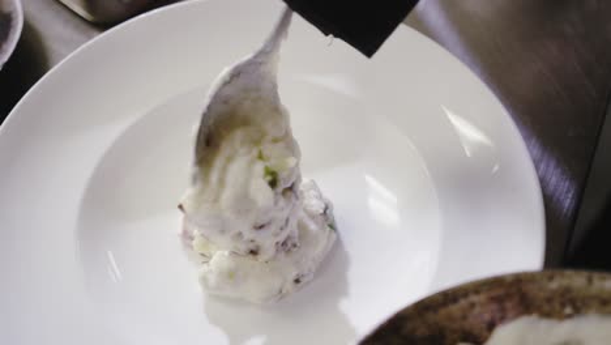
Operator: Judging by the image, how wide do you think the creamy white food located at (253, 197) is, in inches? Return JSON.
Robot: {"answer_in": 2.5}
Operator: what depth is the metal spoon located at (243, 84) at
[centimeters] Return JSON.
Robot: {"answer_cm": 44.9}
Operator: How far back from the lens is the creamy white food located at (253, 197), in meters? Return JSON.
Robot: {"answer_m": 0.452}
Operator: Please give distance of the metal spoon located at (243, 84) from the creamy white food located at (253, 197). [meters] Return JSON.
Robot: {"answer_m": 0.051}
